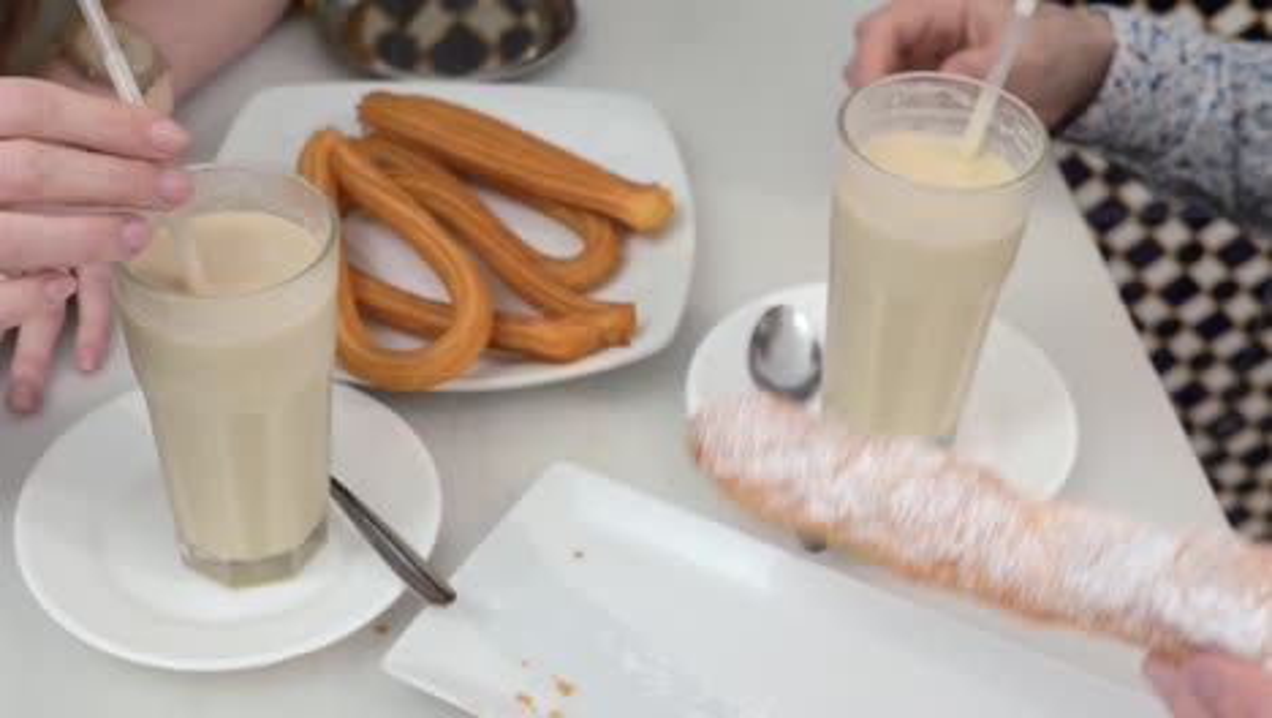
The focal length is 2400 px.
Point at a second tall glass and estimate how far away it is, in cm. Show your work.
Position in the image: (920, 248)
Endpoints: (890, 433), (952, 77)
Apparent span = √((952 - 890)² + (433 - 77)²) = 361 px
Real span ≈ 13.4 cm
Distance = focal length × real span / apparent span = 2400 × 13.4 / 361 = 89.1 cm
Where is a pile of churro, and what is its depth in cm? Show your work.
Position in the image: (463, 232)
Endpoints: (300, 169), (634, 305)
Apparent span = √((634 - 300)² + (305 - 169)²) = 361 px
Real span ≈ 14.8 cm
Distance = focal length × real span / apparent span = 2400 × 14.8 / 361 = 98.4 cm
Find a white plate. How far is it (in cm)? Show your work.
Position in the image: (550, 121)
Endpoints: (245, 110), (691, 267)
Apparent span = √((691 - 245)² + (267 - 110)²) = 473 px
Real span ≈ 20.7 cm
Distance = focal length × real span / apparent span = 2400 × 20.7 / 473 = 105.0 cm
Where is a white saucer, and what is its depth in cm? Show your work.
Position in the image: (172, 605)
Endpoints: (20, 556), (438, 523)
Apparent span = √((438 - 20)² + (556 - 523)²) = 419 px
Real span ≈ 14.9 cm
Distance = focal length × real span / apparent span = 2400 × 14.9 / 419 = 85.3 cm
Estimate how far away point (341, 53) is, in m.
1.12
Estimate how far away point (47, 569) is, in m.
0.84
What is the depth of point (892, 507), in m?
0.78
